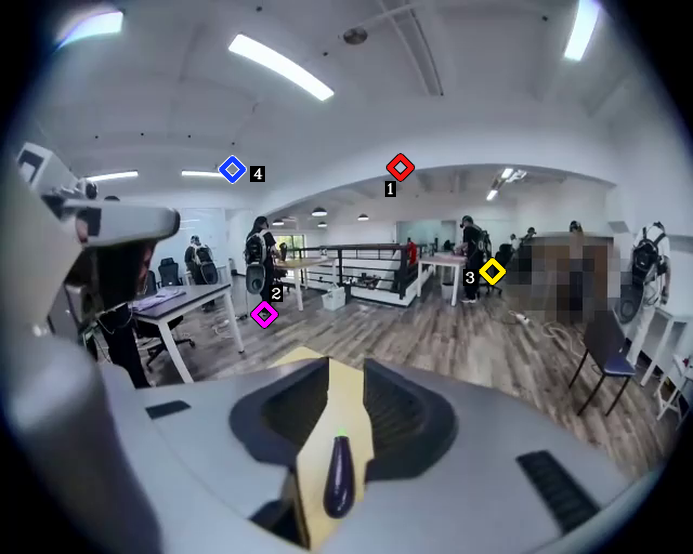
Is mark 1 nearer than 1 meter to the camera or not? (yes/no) no
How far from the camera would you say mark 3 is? approximately 2.42 meters
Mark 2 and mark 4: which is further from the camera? mark 4
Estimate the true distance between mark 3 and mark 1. approximately 2.45 meters
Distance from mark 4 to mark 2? approximately 4.60 meters
